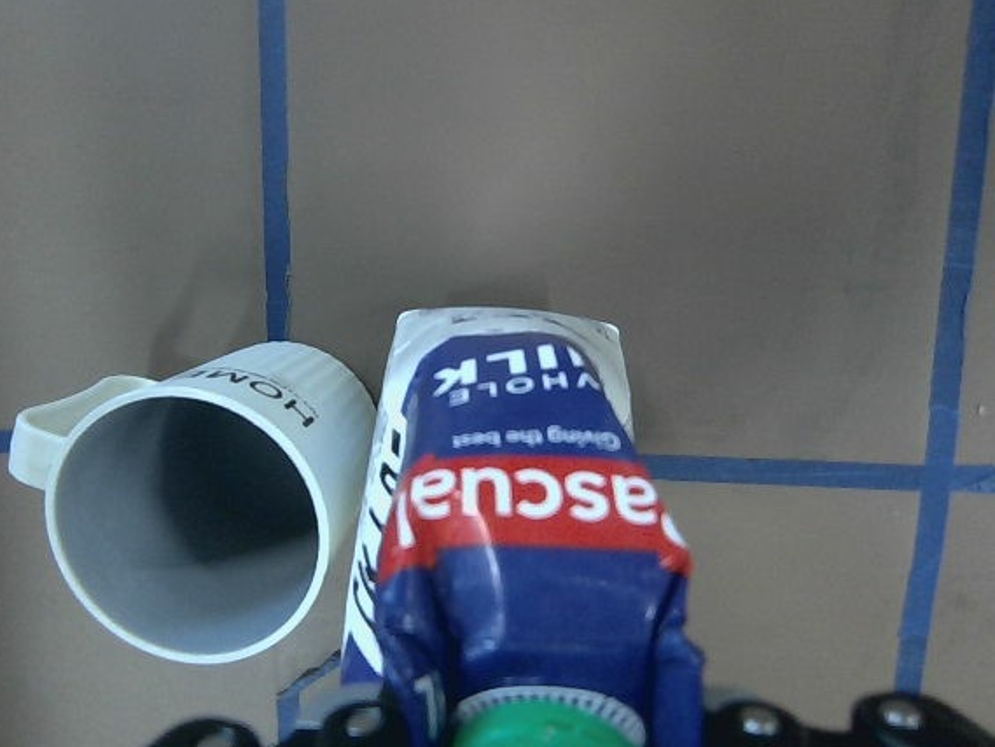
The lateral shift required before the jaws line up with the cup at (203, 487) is 4.1in left.
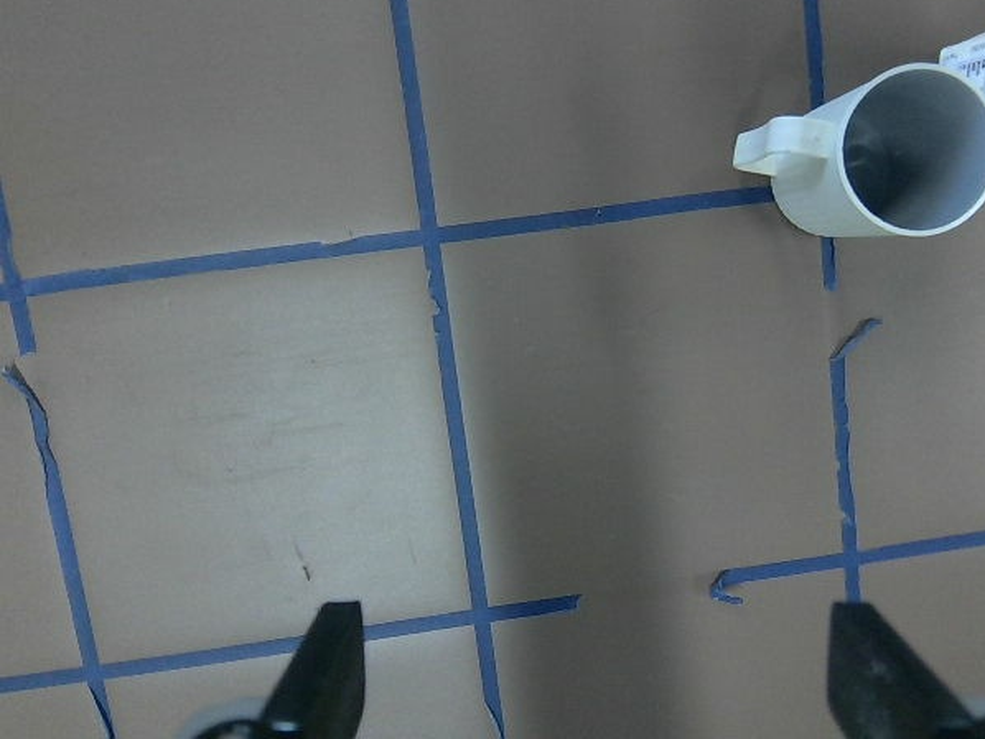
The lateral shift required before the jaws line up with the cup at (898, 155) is 7.8in right.
